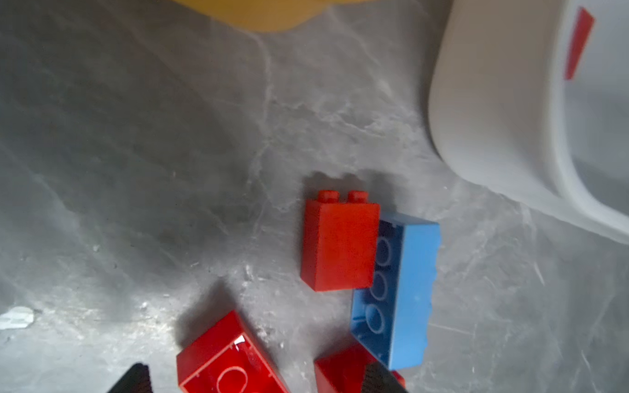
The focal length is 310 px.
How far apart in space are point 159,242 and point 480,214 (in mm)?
183

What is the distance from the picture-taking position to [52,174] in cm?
10.2

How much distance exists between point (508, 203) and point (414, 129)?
0.086 metres

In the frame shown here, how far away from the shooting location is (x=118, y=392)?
7.1 centimetres

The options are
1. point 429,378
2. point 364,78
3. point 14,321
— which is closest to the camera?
point 14,321

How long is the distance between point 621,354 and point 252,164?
0.351 m

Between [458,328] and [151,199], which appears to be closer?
[151,199]

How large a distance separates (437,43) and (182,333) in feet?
0.602

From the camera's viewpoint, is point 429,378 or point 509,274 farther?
point 509,274

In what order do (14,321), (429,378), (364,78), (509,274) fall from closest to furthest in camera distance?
(14,321), (364,78), (429,378), (509,274)

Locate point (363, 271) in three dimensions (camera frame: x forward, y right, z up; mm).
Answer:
(150, 21, -33)

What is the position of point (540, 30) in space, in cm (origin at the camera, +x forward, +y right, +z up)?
(11.2, 7.0, 4.9)

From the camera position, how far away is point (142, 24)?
4.35 inches

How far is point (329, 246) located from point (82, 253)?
102 mm

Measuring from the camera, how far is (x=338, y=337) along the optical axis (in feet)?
0.551

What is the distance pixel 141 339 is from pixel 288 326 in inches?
2.69

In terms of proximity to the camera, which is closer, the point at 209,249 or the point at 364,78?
the point at 209,249

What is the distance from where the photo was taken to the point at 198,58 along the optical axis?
0.121 meters

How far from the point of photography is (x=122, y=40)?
10.8cm

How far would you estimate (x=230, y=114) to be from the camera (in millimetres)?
129

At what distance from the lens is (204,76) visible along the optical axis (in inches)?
4.83

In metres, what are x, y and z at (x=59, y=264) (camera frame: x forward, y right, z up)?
(0.106, -0.099, -0.025)

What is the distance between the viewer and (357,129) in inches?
6.22
